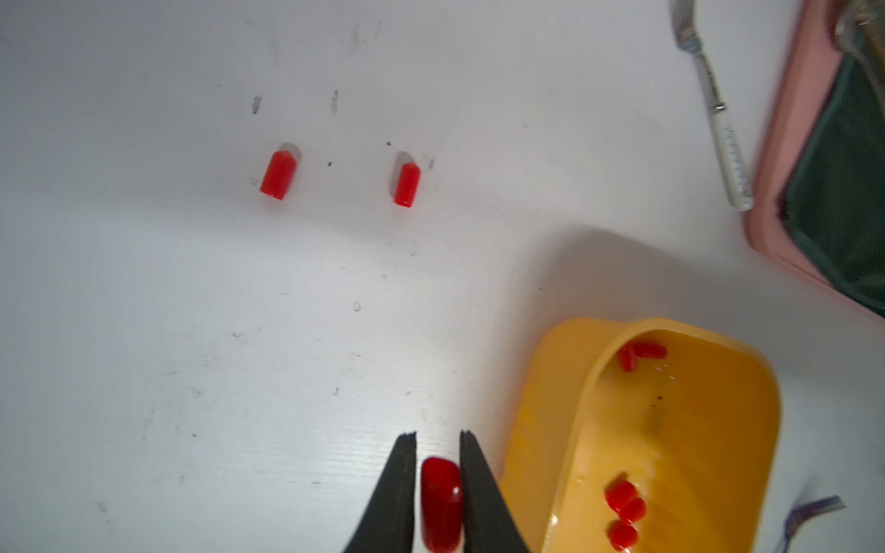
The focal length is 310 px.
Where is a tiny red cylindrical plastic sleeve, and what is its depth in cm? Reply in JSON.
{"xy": [410, 173], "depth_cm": 18.0}
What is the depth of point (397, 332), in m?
0.191
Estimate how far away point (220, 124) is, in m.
0.161
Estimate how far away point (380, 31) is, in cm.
18.0
